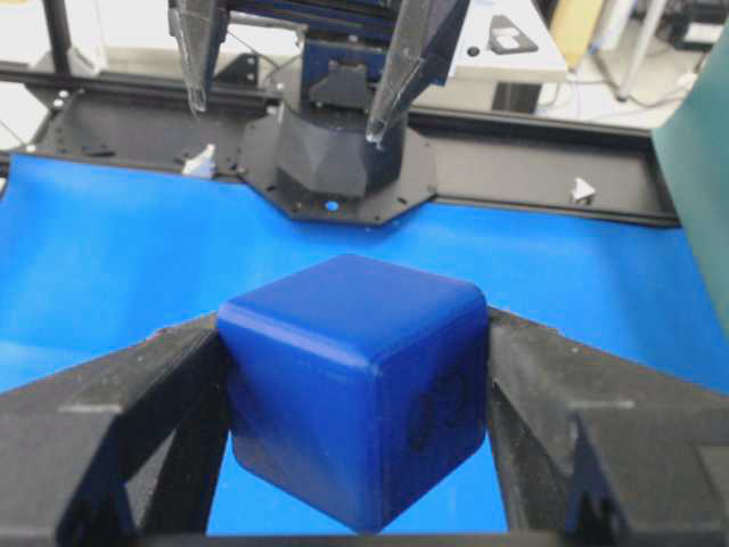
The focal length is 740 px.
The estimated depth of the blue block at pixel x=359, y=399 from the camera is 12.0 cm.
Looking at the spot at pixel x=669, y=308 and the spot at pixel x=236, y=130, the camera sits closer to the spot at pixel x=669, y=308.
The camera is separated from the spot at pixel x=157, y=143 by 76.4 cm.
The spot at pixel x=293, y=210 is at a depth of 68.5 cm.
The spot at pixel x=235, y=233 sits 67.2 cm from the camera.
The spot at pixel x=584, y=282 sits 68.5 cm from the camera.
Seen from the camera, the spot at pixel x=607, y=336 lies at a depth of 64.2 cm.
